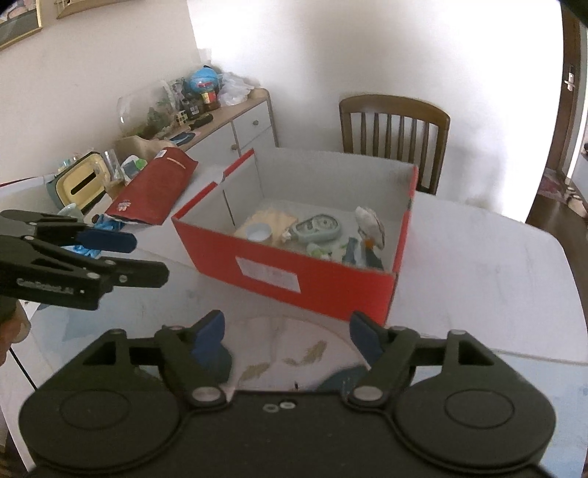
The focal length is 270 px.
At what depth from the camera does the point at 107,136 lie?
0.758m

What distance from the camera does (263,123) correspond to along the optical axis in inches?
43.74

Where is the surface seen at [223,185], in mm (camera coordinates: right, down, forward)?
(-97, -99, 401)

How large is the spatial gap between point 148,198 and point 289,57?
85.6 centimetres

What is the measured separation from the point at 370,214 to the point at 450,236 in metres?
0.177

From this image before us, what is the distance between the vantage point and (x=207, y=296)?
368 mm

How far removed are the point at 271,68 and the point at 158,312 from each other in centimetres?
110.0

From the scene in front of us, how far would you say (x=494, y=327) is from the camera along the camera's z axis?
0.259m

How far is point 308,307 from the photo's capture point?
1.053 feet

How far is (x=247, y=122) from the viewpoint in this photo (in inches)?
39.64

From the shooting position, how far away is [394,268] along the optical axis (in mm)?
223

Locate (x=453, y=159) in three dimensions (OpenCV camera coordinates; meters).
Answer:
(0.695, -0.384, 0.952)

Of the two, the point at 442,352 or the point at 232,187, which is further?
the point at 232,187

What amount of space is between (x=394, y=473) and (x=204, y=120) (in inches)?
41.29

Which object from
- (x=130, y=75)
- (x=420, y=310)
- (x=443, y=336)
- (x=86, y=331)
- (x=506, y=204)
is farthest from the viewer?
(x=506, y=204)

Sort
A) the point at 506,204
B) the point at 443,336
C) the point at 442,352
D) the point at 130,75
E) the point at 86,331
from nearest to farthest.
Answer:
the point at 442,352
the point at 443,336
the point at 86,331
the point at 130,75
the point at 506,204

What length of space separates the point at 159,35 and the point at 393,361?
52.12 inches

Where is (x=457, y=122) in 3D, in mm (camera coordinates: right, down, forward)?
(666, -504, 838)

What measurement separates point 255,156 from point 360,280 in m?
0.311

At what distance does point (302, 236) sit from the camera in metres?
0.380

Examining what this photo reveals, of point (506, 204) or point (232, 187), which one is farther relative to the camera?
point (506, 204)

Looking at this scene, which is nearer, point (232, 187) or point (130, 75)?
point (232, 187)

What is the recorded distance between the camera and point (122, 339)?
75 mm
